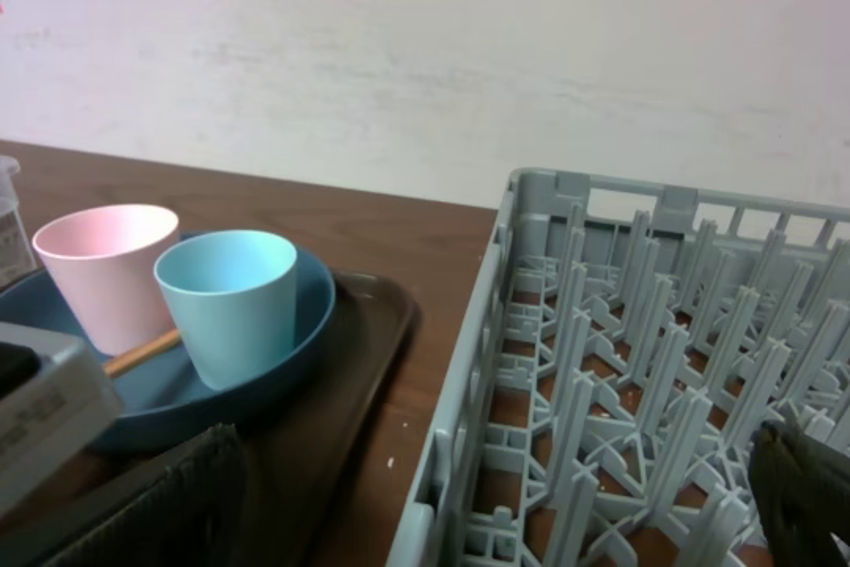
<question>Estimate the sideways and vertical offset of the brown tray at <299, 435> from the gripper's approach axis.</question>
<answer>The gripper should go 11.2 centimeters left and 13.9 centimeters down.</answer>
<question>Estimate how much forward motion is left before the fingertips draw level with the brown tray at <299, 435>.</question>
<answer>Around 16.5 centimeters forward.</answer>
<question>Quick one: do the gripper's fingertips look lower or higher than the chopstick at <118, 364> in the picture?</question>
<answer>The gripper's fingertips are lower in the picture.</answer>
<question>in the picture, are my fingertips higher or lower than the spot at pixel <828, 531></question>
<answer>The fingertips are higher in the picture.</answer>
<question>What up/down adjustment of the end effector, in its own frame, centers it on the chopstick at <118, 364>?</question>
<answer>The up/down move of the end effector in its own frame that lines it up with the chopstick at <118, 364> is 8.4 centimeters down.</answer>
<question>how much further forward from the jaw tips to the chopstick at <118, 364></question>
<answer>That'd be 15.7 centimeters.</answer>
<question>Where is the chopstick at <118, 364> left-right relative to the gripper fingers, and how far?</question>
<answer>Looks like 20.0 centimeters left.</answer>
